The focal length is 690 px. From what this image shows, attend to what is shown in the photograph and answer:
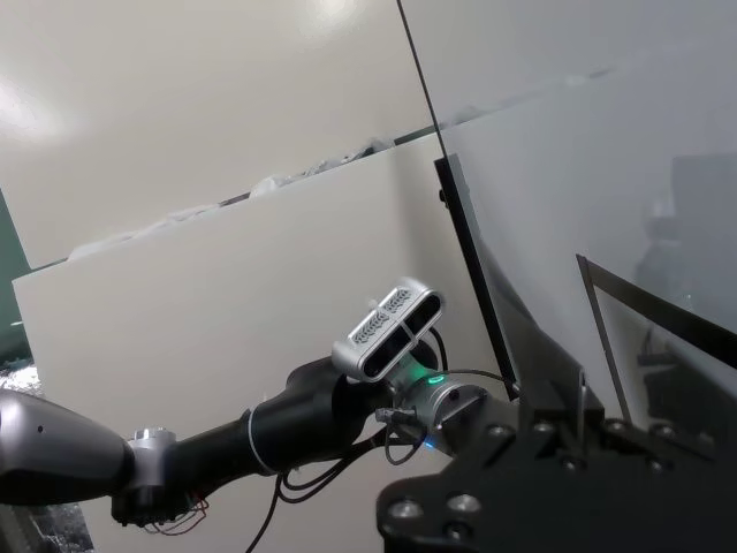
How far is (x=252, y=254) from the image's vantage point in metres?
1.088

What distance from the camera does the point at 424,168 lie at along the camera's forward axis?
1064 millimetres

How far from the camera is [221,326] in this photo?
3.588ft

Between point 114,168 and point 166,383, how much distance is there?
0.407m

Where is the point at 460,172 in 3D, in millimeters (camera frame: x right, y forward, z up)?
(93, 795, 130)

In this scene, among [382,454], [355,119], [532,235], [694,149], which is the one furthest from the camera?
[355,119]

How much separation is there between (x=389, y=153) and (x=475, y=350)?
0.329 meters

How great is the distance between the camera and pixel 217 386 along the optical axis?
1.097 m

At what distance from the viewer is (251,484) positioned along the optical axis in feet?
3.517

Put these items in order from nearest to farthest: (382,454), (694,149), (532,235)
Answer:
(694,149) → (532,235) → (382,454)

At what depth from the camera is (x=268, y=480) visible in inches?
42.09

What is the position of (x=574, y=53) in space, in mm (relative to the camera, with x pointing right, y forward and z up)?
(89, 318, 105)

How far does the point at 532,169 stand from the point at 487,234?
288mm

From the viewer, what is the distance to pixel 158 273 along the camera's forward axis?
3.602 ft

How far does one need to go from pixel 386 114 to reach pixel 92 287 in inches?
22.16

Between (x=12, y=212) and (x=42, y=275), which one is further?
(x=12, y=212)

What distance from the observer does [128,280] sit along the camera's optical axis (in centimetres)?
110.1

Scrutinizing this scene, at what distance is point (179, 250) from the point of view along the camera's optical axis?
1.095 meters

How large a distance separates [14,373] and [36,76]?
0.519 metres

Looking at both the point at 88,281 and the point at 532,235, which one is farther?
the point at 88,281

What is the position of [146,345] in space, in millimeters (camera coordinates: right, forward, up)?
(-364, 1101, -93)

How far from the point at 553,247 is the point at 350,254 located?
0.627 m

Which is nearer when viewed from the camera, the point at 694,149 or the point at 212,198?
the point at 694,149
